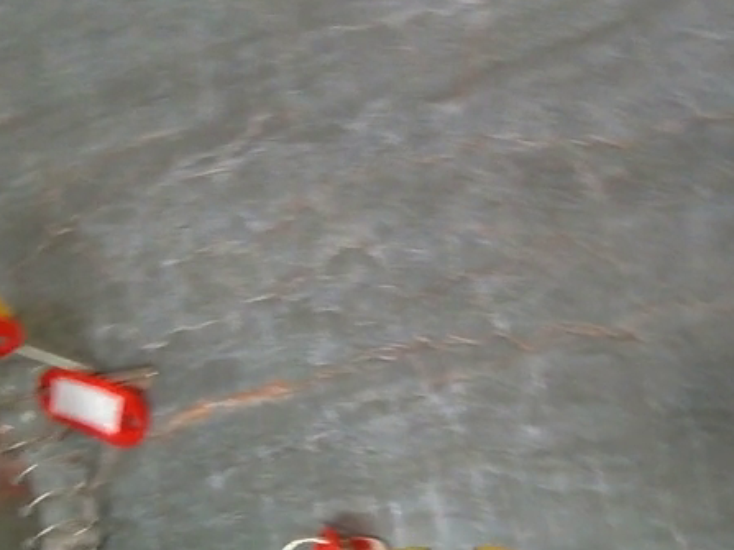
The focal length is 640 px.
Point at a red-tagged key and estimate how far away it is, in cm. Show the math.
Position in the image: (96, 406)
Edges: (84, 431), (102, 378)
Size in the image = sqrt((102 - 84)^2 + (431 - 378)^2) = 56 px
True size: about 2.1 cm
Distance from the camera = focal length * true size / size in the image = 640 * 2.1 / 56 = 24.0 cm
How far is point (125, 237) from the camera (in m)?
0.246
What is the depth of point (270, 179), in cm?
22.4
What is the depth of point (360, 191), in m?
0.210
